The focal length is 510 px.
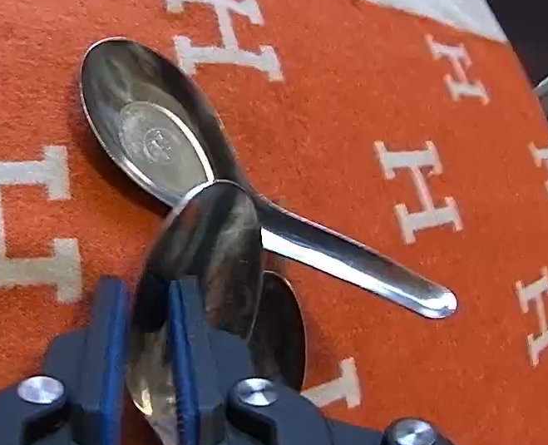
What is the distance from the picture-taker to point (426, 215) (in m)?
0.216

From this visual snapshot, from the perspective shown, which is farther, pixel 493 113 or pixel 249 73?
pixel 493 113

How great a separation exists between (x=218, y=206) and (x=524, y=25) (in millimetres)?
751

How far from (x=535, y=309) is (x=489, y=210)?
62 mm

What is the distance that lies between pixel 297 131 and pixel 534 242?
0.178m

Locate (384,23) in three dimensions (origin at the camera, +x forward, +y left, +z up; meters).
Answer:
(0.259, -0.064, 0.103)

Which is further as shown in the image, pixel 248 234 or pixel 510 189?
pixel 510 189

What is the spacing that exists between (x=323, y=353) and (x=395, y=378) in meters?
0.035

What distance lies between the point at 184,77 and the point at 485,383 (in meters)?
0.179

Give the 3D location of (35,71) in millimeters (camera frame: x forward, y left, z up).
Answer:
(134, 69, 44)

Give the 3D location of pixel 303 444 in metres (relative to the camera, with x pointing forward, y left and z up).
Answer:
(0.070, -0.006, -0.032)

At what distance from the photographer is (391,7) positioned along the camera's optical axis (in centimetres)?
27.2

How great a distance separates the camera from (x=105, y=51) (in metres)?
0.140

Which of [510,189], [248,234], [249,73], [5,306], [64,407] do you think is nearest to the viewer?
[64,407]

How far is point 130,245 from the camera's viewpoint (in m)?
0.135

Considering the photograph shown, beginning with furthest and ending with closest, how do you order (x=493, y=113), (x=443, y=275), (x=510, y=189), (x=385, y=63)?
(x=493, y=113) > (x=510, y=189) > (x=385, y=63) > (x=443, y=275)

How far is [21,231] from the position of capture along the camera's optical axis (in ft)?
0.386

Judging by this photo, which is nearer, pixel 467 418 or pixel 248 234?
pixel 248 234

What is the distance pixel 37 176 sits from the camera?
0.125 metres

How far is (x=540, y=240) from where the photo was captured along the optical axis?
0.919 ft

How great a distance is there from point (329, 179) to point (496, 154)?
0.483 feet

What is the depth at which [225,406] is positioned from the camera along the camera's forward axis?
3.18 inches

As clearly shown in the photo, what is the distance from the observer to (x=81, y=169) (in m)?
0.133
